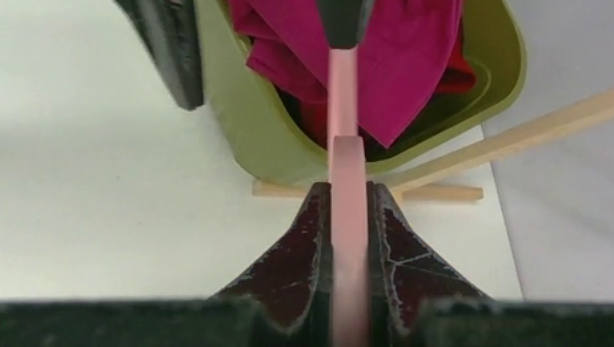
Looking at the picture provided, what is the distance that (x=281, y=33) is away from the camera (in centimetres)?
37.2

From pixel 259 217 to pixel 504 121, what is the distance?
32.1 centimetres

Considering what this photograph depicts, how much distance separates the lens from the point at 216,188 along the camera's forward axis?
546 millimetres

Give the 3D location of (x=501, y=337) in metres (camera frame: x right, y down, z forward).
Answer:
(0.011, 0.009, 0.033)

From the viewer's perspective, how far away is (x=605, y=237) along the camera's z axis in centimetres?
57.1

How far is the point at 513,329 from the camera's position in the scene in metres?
0.03

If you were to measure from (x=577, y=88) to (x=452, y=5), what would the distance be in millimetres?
269

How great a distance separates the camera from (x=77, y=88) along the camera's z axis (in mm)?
513

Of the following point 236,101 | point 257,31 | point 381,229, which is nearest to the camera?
point 381,229

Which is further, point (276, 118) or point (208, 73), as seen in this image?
point (208, 73)

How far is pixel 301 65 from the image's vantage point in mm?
392

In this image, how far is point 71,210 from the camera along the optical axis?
490 millimetres

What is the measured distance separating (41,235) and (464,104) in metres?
0.39

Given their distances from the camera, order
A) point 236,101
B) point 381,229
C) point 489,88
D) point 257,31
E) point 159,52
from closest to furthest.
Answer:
1. point 381,229
2. point 159,52
3. point 257,31
4. point 236,101
5. point 489,88

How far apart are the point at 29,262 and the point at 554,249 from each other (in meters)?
0.52

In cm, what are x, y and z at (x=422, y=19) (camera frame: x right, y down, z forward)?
(8.6, -11.4, 41.3)

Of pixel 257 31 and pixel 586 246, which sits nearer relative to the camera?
pixel 257 31

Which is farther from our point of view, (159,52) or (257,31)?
(257,31)

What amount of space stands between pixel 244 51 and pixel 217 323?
379 mm

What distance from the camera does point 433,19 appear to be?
1.320 ft

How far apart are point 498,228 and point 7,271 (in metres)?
0.51

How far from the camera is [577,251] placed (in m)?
0.60

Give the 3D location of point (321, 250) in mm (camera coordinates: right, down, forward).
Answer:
(3, 13, 99)
